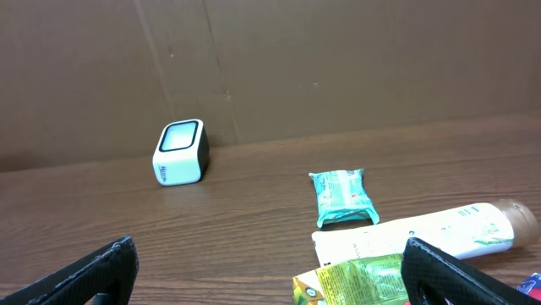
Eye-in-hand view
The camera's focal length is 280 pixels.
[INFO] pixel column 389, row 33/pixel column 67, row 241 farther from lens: Pixel column 389, row 33
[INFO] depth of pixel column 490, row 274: 0.260 metres
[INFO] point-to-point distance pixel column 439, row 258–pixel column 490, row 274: 0.264 metres
